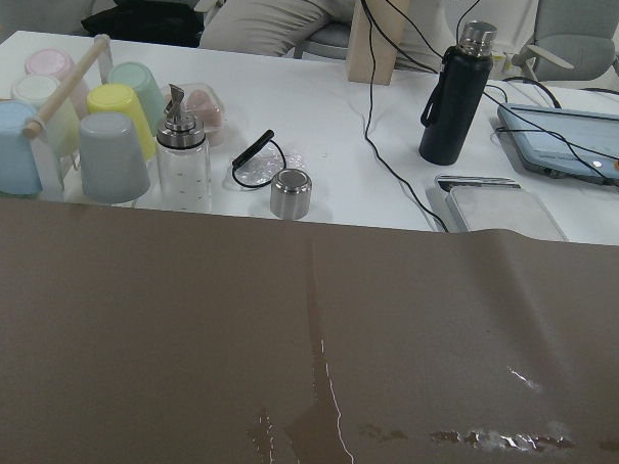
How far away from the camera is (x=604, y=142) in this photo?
896 mm

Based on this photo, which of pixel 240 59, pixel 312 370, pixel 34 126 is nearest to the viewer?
pixel 312 370

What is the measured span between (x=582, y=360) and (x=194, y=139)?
1.433 ft

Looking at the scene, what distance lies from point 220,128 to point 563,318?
1.873 ft

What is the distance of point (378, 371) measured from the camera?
15.42 inches

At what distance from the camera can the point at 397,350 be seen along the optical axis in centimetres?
41.0

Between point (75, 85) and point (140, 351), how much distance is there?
1.106ft

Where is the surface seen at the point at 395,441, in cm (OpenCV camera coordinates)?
(6.4, 15.5, 35.0)

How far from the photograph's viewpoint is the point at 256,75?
1006 millimetres

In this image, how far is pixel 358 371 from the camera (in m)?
0.39

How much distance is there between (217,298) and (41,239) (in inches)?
7.22

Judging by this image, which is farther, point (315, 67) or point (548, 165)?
point (315, 67)

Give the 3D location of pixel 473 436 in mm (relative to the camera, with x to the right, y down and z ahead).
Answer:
(124, 156, 358)

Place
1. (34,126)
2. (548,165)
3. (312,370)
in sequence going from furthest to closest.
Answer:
1. (548,165)
2. (34,126)
3. (312,370)

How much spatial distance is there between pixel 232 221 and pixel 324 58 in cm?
94.9

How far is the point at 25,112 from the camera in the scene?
50.6 centimetres

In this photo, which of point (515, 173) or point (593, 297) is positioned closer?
point (593, 297)

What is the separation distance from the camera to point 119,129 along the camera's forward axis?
19.87 inches

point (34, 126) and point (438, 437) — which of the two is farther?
point (34, 126)

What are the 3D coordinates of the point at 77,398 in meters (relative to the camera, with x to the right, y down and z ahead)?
(-0.169, 0.121, 0.346)

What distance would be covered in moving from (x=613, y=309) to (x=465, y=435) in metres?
0.23

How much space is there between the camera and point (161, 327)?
0.40 m

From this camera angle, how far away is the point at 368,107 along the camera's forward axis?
95.8 cm
